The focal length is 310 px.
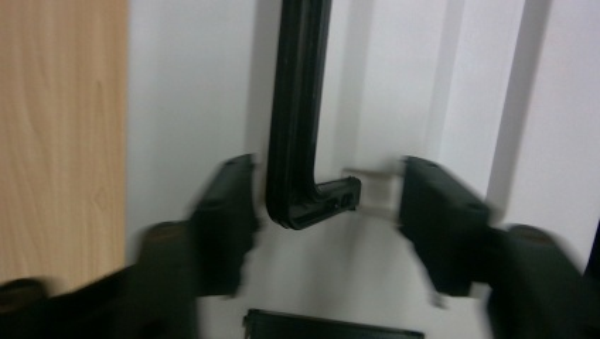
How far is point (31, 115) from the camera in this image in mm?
267

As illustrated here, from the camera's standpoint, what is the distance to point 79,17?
0.827ft

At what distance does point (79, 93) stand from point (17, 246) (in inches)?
6.32

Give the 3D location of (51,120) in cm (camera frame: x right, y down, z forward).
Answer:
(-21.7, -4.3, 26.6)

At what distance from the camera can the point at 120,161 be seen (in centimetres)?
26.9

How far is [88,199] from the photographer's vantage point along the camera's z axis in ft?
0.905

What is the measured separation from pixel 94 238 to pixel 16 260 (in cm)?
8.4

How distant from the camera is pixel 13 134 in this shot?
0.887 feet

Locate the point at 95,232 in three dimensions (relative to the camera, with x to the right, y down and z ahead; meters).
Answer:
(-0.188, 0.058, 0.280)

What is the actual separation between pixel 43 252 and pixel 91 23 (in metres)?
0.214

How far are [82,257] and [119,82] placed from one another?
16.7 centimetres

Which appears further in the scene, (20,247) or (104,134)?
(20,247)

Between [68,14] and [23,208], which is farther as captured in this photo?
[23,208]

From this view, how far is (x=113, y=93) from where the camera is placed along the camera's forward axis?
0.259 meters

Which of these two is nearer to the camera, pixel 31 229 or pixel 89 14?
pixel 89 14

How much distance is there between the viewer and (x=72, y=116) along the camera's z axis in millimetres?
264

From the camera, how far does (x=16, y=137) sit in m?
0.270

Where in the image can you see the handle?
(300,127)
